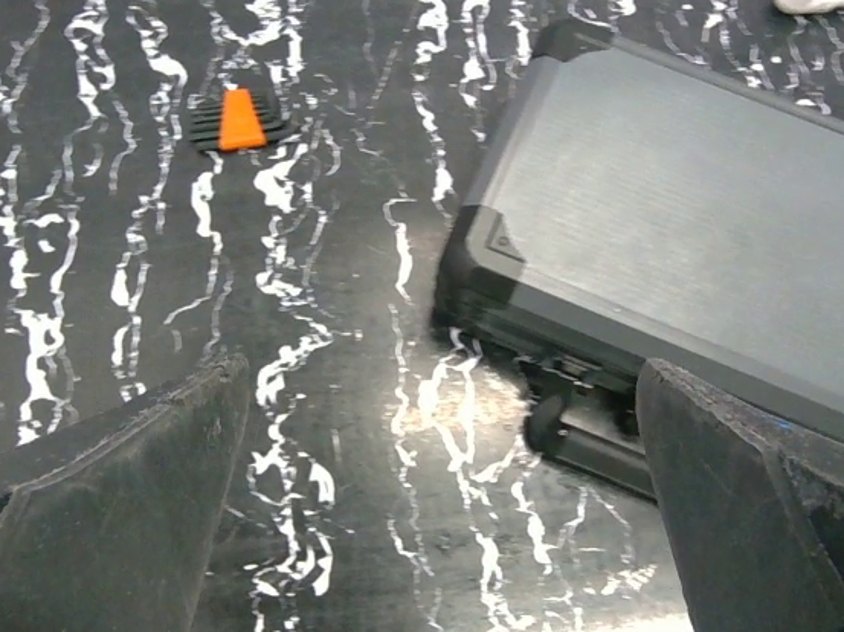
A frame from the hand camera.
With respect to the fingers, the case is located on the right.
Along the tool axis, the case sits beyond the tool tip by 20 cm.
